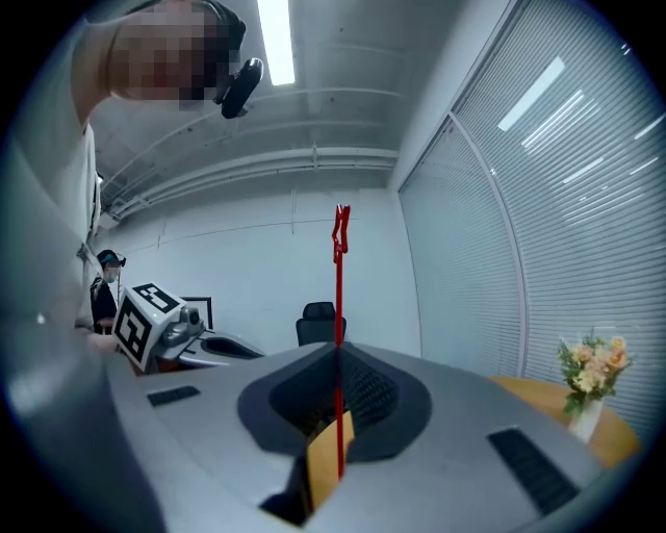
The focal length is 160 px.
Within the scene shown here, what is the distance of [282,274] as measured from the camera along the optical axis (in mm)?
1841

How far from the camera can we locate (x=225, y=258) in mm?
1848

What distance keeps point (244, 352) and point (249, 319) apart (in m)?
1.889

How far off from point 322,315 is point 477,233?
150.6cm

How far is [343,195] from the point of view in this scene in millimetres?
2102

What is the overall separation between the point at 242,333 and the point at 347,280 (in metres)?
1.442

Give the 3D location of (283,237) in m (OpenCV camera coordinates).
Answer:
(-0.663, -0.334, 1.937)

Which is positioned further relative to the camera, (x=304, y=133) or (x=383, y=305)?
(x=304, y=133)

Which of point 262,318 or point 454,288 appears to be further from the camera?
point 262,318

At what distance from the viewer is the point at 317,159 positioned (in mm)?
1658

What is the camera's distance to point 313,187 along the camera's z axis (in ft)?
6.934

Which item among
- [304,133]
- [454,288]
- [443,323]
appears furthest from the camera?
[304,133]

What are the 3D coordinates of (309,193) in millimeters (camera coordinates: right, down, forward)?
(-365, -1002, 2092)

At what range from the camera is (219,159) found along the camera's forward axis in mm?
1887

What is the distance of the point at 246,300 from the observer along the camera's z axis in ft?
5.767

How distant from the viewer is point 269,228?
195.8cm

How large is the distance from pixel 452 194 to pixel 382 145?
66.66 inches

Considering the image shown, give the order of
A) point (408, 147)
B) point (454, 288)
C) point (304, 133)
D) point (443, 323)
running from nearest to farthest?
point (454, 288), point (443, 323), point (408, 147), point (304, 133)

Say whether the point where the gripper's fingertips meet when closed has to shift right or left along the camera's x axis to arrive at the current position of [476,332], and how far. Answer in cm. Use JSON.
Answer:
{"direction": "right", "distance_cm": 95.5}

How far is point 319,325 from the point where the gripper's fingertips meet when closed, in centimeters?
155.5

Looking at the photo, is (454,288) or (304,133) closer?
(454,288)

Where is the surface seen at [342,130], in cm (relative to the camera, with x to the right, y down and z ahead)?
(11.8, -212.1, 205.5)

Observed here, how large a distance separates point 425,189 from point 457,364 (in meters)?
1.555

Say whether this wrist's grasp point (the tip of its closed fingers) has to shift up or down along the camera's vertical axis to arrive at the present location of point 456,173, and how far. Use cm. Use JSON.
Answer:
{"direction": "up", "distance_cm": 71.0}

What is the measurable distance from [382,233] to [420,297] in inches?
36.04

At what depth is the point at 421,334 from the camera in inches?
59.26

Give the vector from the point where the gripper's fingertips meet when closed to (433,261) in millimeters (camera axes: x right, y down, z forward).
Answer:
(906, -73, 1200)
